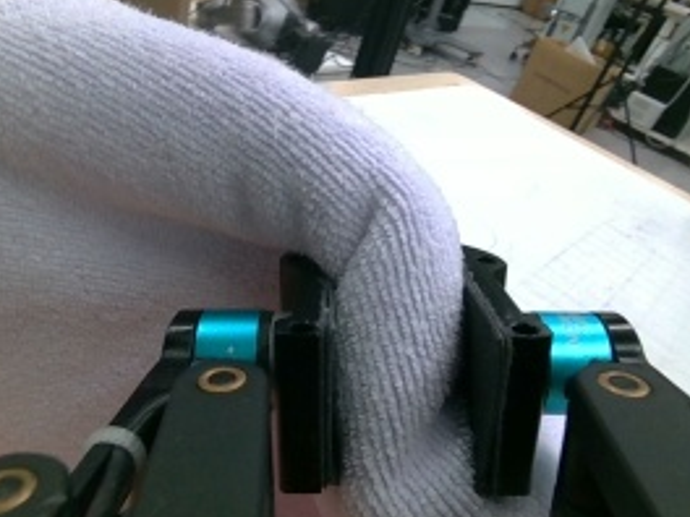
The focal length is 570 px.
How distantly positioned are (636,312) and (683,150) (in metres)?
3.37

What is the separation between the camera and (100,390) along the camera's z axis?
11.0 cm

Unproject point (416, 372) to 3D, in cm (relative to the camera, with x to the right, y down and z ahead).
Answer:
(1.0, 1.6, 8.2)

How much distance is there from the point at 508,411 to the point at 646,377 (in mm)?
18

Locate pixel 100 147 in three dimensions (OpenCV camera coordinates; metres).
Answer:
(-0.043, -0.020, 0.100)

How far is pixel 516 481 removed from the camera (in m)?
0.08

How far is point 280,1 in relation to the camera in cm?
249.8

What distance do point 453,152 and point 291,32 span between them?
2158mm

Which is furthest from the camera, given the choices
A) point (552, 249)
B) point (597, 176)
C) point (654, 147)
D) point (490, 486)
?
point (654, 147)

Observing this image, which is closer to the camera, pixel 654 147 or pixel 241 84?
pixel 241 84

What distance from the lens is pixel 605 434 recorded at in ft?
0.20

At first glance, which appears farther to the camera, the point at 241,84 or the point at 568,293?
the point at 568,293

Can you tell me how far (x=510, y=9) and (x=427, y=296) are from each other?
520.5cm

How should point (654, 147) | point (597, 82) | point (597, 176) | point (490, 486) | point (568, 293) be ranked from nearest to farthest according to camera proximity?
1. point (490, 486)
2. point (568, 293)
3. point (597, 176)
4. point (597, 82)
5. point (654, 147)

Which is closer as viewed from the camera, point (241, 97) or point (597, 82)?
point (241, 97)

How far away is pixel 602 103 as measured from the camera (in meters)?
2.88

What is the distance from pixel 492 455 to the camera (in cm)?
7.8

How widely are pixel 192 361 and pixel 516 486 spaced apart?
1.91 inches

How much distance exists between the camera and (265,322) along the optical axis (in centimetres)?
8.3

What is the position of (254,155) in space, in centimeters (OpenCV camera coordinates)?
(-1.4, -1.5, 8.5)

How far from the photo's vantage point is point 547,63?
2989mm

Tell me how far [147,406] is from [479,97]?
716 millimetres

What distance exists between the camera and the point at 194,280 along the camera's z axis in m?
0.10
